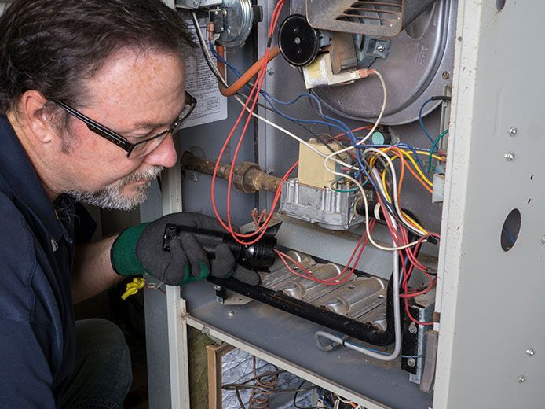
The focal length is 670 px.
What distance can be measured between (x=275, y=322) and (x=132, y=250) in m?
0.33

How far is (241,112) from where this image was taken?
1.35 m

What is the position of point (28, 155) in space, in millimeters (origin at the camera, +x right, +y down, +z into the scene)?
(-414, -83, 1133)

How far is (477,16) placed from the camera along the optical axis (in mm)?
788

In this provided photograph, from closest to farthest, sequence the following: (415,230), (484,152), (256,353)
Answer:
(484,152)
(415,230)
(256,353)

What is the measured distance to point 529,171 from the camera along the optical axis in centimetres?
96

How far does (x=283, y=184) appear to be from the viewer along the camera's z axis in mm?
1253

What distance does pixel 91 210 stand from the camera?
240 centimetres

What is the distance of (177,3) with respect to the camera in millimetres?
1235

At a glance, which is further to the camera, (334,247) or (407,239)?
(334,247)

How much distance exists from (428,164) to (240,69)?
0.52 metres

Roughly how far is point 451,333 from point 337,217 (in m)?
0.33

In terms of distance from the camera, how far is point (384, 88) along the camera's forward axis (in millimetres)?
1082

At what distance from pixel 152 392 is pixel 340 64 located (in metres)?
0.90

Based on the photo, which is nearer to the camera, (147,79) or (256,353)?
(147,79)

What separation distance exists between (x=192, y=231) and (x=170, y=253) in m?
0.06

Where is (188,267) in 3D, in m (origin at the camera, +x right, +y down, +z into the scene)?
(-0.16, 0.12, 1.29)

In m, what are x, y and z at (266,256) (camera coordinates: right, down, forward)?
(-0.01, 0.10, 1.28)

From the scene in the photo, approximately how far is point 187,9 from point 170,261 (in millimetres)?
479

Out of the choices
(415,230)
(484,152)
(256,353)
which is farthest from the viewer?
(256,353)

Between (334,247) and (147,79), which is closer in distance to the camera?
(147,79)

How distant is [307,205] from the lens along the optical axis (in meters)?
1.21

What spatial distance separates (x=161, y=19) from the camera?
1089 millimetres
